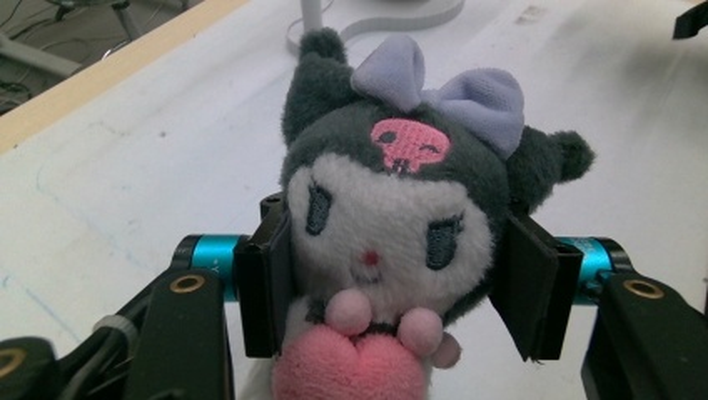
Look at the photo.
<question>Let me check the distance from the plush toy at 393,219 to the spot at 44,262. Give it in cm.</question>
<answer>28.5</answer>
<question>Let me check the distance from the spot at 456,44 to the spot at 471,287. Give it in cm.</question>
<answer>37.4</answer>
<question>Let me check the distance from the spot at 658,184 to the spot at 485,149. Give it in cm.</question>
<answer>29.7</answer>
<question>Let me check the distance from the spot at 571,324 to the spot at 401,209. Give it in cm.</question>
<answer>21.3</answer>
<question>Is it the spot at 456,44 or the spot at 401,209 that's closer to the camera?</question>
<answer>spot at 401,209</answer>
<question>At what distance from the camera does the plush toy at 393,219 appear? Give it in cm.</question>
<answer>7.4</answer>
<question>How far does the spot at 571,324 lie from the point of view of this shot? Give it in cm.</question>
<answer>22.6</answer>
